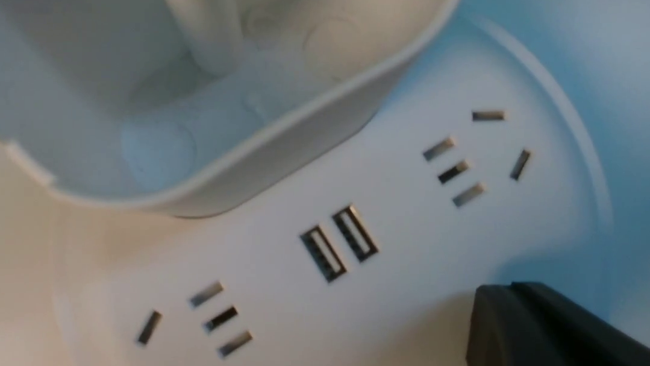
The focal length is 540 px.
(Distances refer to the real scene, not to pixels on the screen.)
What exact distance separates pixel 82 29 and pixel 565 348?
100 mm

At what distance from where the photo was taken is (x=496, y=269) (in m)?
0.126

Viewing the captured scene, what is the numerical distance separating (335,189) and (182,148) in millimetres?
37

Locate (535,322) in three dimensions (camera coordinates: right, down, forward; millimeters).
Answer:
(38, 25, 101)

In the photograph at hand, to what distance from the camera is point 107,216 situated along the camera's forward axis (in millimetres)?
123

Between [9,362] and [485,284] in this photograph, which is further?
[9,362]

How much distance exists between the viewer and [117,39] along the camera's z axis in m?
0.107

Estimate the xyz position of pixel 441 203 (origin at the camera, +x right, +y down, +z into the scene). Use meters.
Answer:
(0.027, 0.005, 0.126)

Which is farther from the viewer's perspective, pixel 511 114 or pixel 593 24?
pixel 593 24

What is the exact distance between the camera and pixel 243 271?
0.122 meters

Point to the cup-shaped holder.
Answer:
(207, 163)

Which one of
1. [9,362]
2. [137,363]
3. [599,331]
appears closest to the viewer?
[599,331]

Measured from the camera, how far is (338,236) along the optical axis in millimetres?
124

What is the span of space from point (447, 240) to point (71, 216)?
8.7 cm

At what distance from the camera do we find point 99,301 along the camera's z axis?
12.1 cm

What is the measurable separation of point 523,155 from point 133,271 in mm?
93

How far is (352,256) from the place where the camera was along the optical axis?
124 mm

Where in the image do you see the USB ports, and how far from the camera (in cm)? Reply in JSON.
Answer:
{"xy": [356, 234], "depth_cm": 12.4}

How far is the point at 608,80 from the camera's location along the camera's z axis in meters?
0.162
